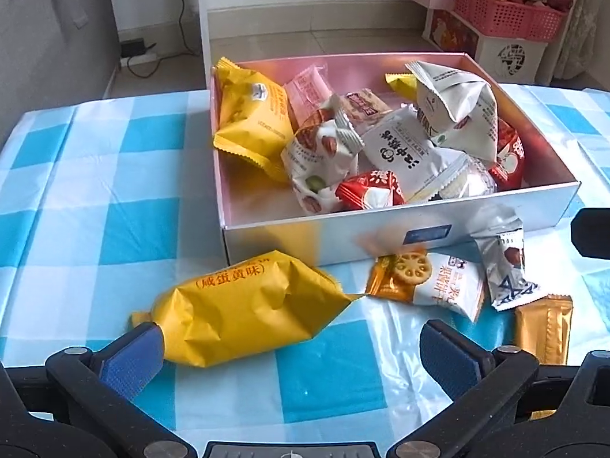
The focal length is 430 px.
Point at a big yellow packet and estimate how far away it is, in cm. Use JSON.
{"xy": [244, 314], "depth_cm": 20.2}
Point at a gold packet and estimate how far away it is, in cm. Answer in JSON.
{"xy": [543, 326], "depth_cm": 22.3}
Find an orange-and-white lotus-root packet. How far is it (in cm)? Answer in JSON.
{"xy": [428, 281], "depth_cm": 24.9}
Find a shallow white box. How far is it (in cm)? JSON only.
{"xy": [407, 230], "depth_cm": 25.6}
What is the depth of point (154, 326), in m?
0.128
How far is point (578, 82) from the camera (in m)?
1.040
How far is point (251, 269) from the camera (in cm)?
20.8
